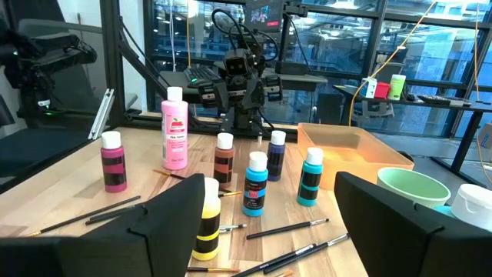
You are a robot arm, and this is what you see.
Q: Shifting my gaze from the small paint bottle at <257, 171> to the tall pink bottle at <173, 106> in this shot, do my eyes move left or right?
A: left
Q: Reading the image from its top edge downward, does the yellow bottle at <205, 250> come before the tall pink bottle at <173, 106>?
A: no
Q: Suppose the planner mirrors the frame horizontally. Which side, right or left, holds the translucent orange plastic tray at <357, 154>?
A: left
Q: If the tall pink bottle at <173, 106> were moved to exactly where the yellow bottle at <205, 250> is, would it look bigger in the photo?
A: yes
